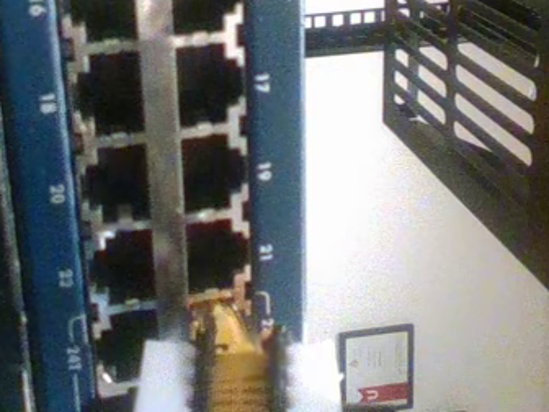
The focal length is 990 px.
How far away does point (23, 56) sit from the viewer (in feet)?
0.435

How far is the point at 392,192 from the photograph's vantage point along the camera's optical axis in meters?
3.701

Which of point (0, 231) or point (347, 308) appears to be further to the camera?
point (347, 308)

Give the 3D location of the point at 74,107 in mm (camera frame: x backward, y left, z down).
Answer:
(-139, 28, -14)

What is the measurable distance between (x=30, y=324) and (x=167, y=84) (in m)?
0.042

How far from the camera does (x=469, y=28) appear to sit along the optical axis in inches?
18.84

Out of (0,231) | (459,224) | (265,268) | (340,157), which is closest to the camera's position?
(0,231)

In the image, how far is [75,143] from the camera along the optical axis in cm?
14.1

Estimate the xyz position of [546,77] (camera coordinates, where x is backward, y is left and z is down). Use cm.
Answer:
(-40.1, -10.9, -5.2)

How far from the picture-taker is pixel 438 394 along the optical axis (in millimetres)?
4349

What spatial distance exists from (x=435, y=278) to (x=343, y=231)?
1.697 ft

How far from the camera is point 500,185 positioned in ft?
1.510

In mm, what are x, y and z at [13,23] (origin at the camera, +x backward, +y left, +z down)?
(-130, 35, -24)

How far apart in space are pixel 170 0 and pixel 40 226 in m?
0.038

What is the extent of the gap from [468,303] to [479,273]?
0.155 m

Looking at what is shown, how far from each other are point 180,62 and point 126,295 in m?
0.038

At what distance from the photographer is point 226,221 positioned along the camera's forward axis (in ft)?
0.503

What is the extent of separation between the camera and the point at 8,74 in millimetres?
133

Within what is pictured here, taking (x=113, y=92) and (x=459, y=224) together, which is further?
(x=459, y=224)

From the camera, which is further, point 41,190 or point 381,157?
point 381,157

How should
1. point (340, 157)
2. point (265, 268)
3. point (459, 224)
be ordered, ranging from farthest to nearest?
point (459, 224) > point (340, 157) > point (265, 268)

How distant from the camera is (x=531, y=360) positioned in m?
4.384
